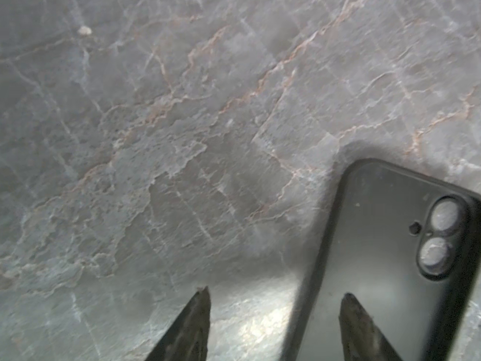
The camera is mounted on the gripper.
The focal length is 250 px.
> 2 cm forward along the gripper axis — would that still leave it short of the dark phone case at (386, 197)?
yes
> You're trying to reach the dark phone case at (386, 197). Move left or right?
right
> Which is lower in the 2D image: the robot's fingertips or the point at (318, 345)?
the point at (318, 345)
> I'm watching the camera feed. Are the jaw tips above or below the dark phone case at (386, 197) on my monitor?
below
